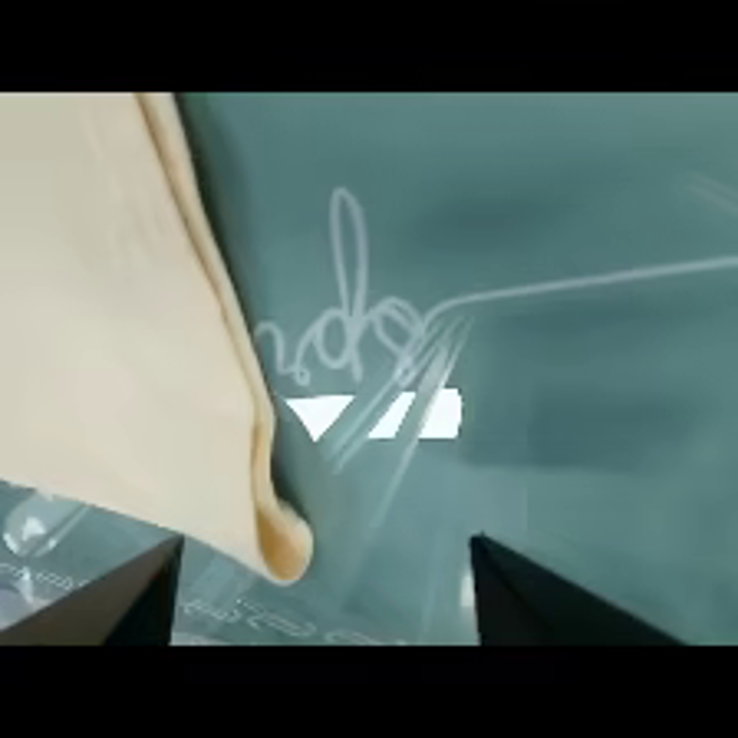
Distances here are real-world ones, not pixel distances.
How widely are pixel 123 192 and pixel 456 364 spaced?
0.09m

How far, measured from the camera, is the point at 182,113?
162 millimetres

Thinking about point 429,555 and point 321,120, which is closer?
point 321,120

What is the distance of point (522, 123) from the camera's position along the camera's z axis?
0.13 m

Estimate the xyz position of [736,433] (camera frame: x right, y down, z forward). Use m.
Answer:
(0.079, 0.004, 0.145)

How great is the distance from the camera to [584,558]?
187 millimetres

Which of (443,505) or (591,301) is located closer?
(591,301)

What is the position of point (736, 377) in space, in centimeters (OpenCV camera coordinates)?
(7.5, -0.6, 13.7)

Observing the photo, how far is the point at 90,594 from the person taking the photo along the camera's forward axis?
0.503 ft

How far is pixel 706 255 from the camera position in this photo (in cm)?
12.7

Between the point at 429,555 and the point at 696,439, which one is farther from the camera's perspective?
the point at 429,555

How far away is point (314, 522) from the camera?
23.5 cm

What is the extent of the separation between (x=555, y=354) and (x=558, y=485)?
37mm

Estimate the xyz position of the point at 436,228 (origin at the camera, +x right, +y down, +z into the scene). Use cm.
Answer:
(2.3, -3.6, 14.9)

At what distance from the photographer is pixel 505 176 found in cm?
13.5

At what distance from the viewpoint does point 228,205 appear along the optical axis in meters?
0.17

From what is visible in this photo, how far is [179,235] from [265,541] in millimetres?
100

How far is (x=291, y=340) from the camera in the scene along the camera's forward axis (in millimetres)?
190

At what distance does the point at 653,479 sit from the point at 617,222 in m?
0.06

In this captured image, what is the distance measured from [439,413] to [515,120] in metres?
0.07

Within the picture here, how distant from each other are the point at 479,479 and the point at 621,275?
0.222 ft
